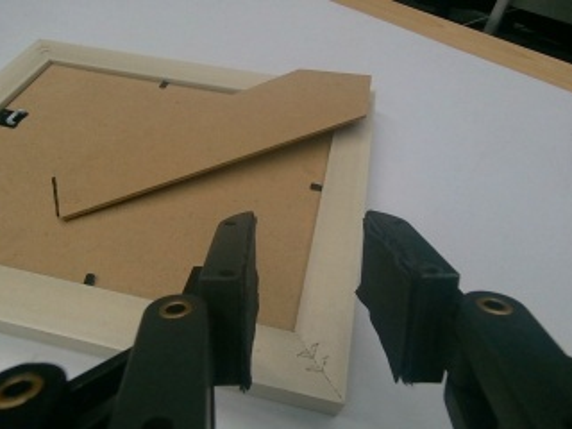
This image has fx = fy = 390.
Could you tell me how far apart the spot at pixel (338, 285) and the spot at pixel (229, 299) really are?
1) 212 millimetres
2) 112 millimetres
2
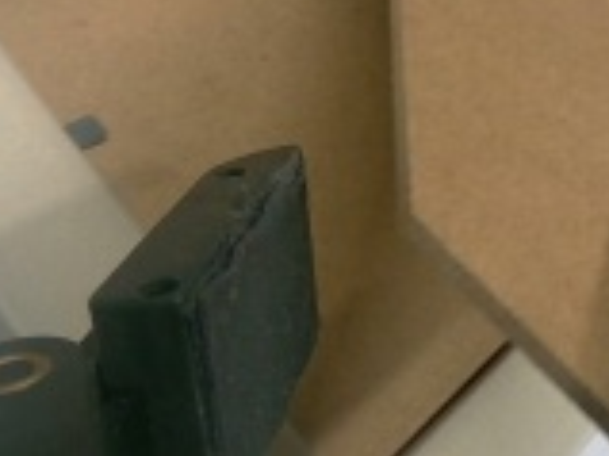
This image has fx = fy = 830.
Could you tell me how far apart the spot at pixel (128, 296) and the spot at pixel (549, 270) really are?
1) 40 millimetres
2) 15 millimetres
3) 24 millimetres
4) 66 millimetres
1
